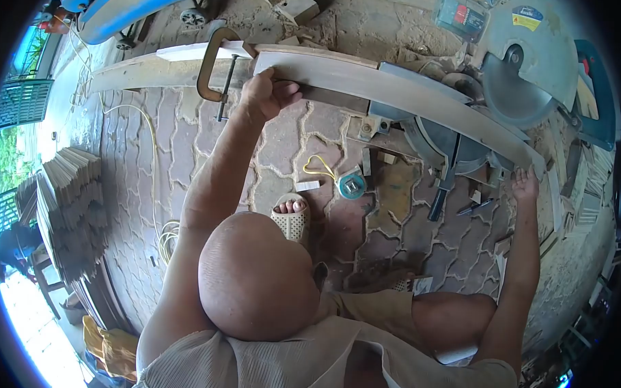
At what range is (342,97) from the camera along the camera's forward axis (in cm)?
40.6

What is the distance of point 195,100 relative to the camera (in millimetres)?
561

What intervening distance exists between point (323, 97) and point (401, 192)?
1.080ft

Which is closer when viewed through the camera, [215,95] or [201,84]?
[201,84]

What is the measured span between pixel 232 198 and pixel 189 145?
404 millimetres

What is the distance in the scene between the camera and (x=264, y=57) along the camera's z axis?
390mm

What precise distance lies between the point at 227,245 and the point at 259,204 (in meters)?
0.441

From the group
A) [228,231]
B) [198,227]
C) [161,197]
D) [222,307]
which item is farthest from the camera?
[161,197]

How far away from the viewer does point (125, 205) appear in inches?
28.35

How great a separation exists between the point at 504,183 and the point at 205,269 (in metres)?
0.821

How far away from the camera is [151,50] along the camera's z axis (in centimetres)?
54.1

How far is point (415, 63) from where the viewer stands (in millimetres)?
385

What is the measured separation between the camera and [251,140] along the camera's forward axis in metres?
0.355

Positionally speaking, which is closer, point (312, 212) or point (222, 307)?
point (222, 307)

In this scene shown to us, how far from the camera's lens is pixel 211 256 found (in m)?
0.175

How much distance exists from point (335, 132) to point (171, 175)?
575mm

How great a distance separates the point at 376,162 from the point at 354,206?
0.443 ft

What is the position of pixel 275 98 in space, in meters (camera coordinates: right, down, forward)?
(-0.072, -0.194, 0.396)

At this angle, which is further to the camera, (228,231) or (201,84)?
(201,84)

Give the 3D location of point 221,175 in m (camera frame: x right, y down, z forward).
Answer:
(-0.145, -0.030, 0.319)

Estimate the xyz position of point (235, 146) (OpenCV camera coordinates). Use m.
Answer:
(-0.126, -0.080, 0.331)

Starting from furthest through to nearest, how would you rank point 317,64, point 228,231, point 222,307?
point 317,64
point 228,231
point 222,307

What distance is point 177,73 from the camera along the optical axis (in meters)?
0.438
